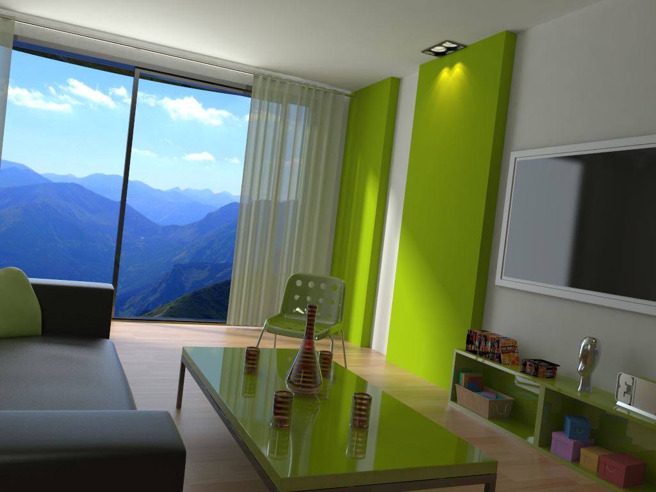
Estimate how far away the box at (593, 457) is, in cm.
294.6
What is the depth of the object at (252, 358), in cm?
280.2
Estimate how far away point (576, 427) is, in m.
3.026
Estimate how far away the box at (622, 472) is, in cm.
279.6
